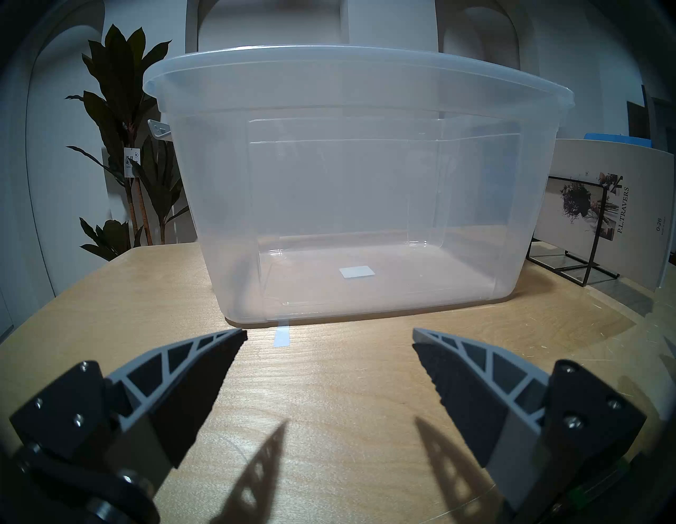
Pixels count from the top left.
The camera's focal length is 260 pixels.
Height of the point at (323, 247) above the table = 8cm
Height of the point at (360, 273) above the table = 5cm
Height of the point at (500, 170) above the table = 15cm
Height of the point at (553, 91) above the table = 22cm
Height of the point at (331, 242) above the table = 9cm
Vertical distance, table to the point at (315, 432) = 0cm
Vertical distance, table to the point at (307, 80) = 21cm
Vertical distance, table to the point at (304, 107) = 19cm
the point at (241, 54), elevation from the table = 23cm
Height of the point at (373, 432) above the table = 0cm
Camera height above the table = 15cm
